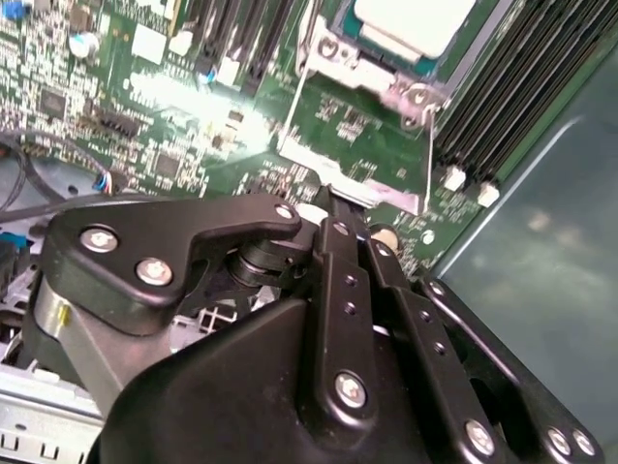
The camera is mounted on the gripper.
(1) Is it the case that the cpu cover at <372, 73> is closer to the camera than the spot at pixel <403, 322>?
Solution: no
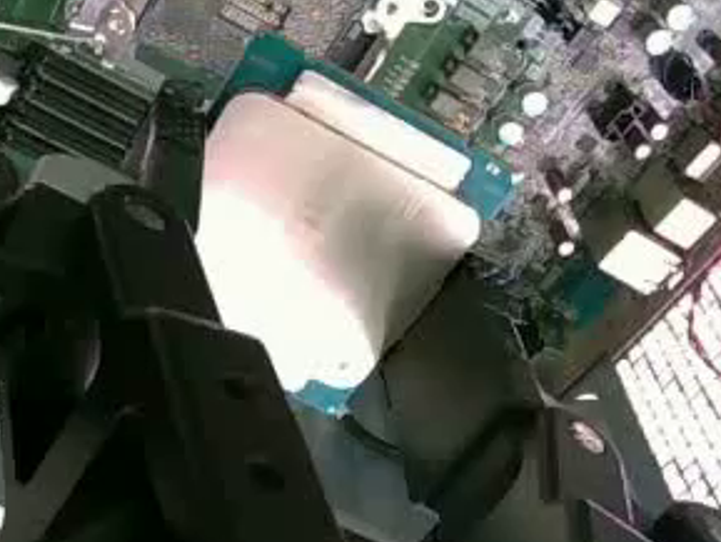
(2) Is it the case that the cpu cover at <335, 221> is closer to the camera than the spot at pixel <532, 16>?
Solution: yes
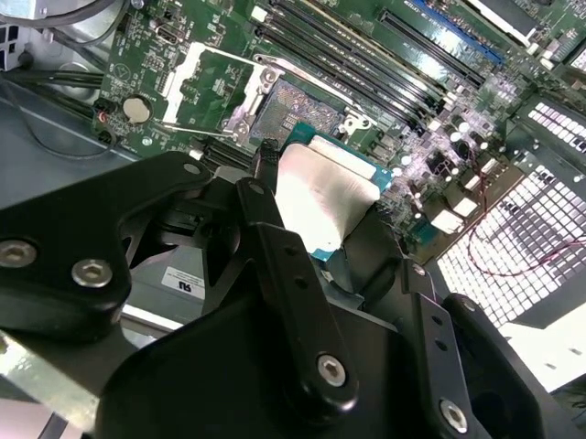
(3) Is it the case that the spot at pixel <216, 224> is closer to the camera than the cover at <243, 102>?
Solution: yes
